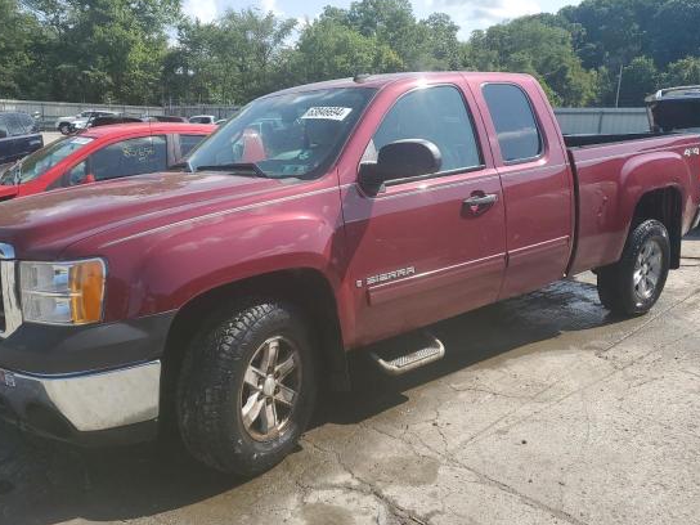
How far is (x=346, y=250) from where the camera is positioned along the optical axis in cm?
350

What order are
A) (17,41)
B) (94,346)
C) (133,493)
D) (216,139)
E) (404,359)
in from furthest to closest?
(17,41), (216,139), (404,359), (133,493), (94,346)

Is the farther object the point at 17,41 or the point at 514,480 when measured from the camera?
the point at 17,41

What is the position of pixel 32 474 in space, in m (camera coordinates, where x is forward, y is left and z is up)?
(3.40, 1.59, -1.06)

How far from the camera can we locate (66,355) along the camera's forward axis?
2737 mm

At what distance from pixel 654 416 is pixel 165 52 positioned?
70.7 meters

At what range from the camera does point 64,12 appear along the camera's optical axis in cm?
6877

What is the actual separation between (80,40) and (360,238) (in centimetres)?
6916

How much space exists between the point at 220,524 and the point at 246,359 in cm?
72

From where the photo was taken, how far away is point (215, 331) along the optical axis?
3079 mm

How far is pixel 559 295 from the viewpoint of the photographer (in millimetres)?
6792

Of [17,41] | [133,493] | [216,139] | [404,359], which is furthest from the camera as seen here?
[17,41]

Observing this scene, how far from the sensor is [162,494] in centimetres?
323

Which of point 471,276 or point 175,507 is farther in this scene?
point 471,276

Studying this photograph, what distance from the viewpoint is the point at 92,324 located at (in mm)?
2777

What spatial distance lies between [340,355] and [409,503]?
2.74 ft

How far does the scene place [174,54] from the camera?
224 ft

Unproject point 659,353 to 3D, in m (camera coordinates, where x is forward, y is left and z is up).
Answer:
(5.11, -2.27, -0.67)

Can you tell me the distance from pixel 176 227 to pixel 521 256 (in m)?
2.41

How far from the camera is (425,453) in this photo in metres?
3.60

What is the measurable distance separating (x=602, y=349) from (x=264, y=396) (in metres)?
2.98

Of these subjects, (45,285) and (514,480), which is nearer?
(45,285)

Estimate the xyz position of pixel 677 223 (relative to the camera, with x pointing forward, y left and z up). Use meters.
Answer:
(6.13, -2.86, 0.34)
